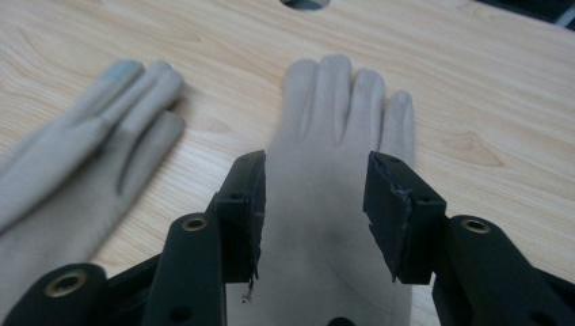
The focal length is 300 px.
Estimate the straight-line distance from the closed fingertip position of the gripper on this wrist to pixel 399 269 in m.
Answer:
0.046

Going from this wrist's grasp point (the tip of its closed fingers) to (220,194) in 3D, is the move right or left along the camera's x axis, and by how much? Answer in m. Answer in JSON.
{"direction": "left", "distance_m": 0.026}

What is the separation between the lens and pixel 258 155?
10.3 centimetres

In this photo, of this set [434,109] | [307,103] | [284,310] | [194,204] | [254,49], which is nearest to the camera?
[284,310]

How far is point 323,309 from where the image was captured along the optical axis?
12.6 cm

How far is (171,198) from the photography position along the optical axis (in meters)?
0.160

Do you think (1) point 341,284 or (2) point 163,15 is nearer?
(1) point 341,284

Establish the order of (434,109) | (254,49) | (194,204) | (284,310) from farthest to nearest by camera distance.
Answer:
(254,49), (434,109), (194,204), (284,310)

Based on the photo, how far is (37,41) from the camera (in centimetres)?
21.8

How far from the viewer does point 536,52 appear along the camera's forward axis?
0.250m

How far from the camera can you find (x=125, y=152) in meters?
0.155

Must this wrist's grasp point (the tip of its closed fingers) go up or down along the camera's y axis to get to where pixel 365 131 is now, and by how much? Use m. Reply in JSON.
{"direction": "up", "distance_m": 0.025}

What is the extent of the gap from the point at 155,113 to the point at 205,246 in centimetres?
13.1

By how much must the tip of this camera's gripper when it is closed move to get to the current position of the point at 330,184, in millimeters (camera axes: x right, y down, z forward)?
(13, 4, 39)

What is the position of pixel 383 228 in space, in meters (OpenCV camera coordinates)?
(0.029, 0.020, 0.088)

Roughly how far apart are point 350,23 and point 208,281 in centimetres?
25.5

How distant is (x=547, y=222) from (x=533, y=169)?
0.118ft

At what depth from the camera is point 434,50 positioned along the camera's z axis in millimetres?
242

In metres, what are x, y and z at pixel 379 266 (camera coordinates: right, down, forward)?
(0.042, 0.048, 0.136)

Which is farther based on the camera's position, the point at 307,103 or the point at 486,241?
the point at 307,103

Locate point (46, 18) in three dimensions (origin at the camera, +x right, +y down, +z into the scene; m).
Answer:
(-0.190, -0.114, 0.232)

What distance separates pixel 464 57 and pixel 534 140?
8.5 cm

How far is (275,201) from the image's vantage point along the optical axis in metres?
0.144

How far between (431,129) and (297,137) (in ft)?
0.315

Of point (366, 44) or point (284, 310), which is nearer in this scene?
point (284, 310)

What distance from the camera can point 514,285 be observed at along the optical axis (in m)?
0.051
